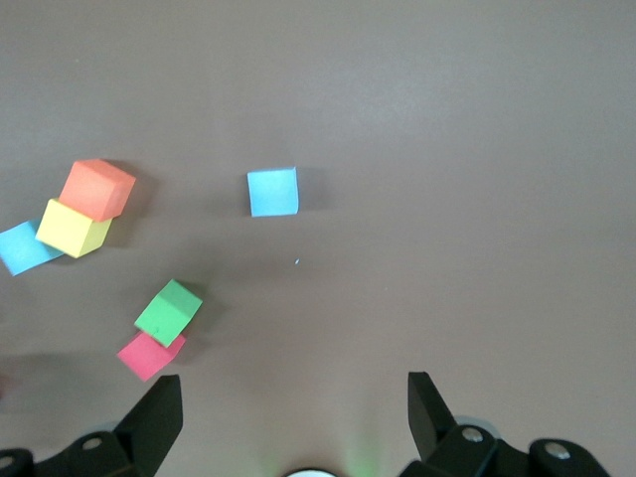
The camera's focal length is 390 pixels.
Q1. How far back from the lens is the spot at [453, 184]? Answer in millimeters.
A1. 565mm

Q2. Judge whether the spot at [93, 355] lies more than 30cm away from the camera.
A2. yes

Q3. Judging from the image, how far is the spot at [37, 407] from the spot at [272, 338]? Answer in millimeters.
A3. 429mm

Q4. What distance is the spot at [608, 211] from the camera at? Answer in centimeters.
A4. 57.6cm

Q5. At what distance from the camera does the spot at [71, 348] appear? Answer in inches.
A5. 24.7in

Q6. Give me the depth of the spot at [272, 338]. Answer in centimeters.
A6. 62.5cm

